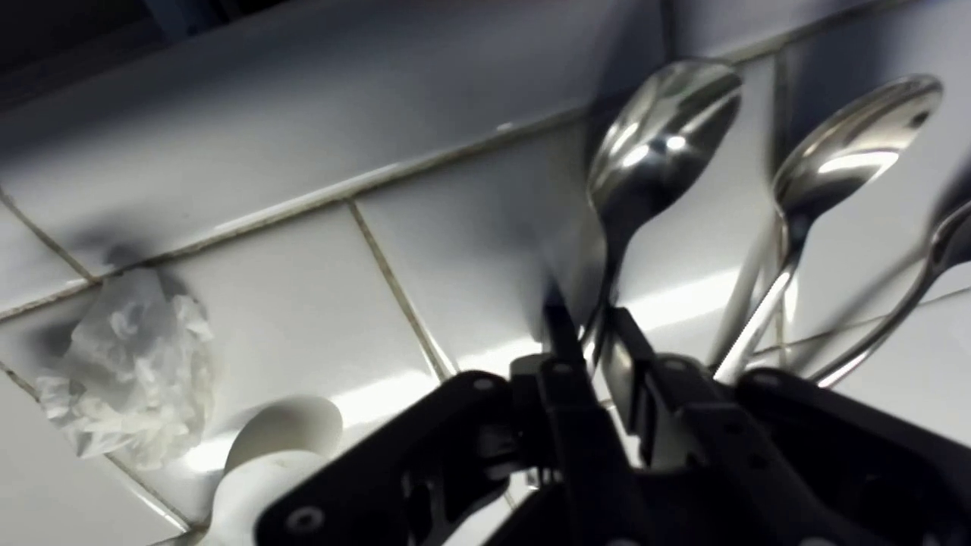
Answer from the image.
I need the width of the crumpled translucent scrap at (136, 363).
0.044 m

